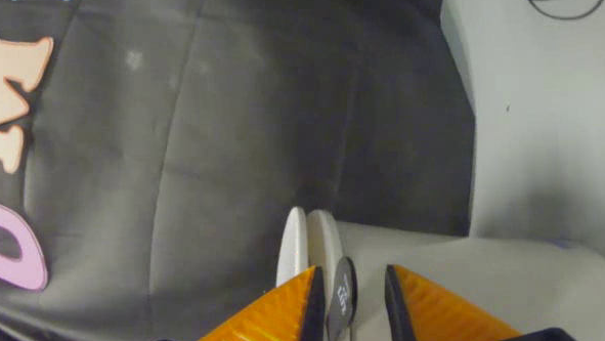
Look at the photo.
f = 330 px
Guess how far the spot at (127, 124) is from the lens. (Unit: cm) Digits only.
59.9
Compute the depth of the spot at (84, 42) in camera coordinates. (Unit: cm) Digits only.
57.6
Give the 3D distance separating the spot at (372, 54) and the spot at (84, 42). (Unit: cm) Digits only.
67.4
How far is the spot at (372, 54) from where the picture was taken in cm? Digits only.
66.2
